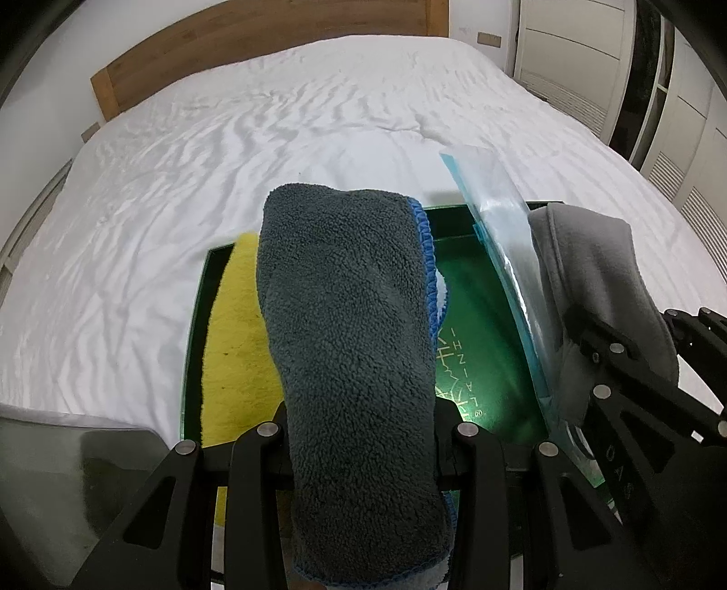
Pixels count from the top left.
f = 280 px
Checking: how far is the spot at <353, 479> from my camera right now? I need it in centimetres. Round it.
6 centimeters.
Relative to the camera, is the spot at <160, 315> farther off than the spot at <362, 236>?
Yes.
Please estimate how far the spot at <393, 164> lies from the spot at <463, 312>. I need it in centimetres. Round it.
17 centimeters.
